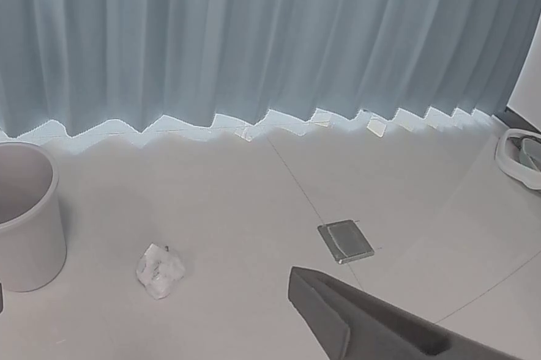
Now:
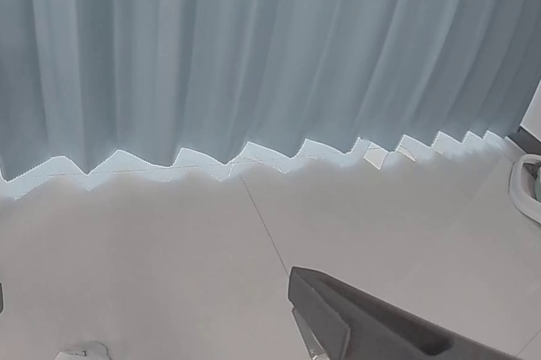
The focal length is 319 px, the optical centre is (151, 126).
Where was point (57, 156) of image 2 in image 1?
[113, 119]
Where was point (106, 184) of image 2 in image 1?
[154, 142]
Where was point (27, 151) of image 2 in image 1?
[89, 113]
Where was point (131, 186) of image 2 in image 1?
[175, 144]
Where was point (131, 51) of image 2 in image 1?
[182, 29]
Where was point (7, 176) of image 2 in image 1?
[71, 133]
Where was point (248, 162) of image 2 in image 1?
[269, 126]
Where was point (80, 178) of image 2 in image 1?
[134, 137]
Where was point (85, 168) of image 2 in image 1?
[139, 128]
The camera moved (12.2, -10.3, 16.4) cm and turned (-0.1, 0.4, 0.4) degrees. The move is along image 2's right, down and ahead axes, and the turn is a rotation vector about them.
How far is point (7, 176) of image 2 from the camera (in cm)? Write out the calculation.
Match in image 1: (71, 133)
Lens distortion: too large to triangulate
Estimated depth ~ 79.3 cm
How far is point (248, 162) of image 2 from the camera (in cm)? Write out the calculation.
Match in image 1: (269, 126)
Lens distortion: small
Without the rotation = (269, 126) rotated by (0.1, -0.4, -0.4) degrees = (266, 125)
Disparity in y = 125 - 162 = -37 px
Pixels from centre = 125 - 126 = -1 px
Depth = (focal length * move down - pixels from centre * move ahead) / disparity = (319 * (-10.3) - (-1) * 16.4) / (-37) = (-3285.7 - (-16.4)) / (-37) = -3269.3 / (-37) = 88.4 cm
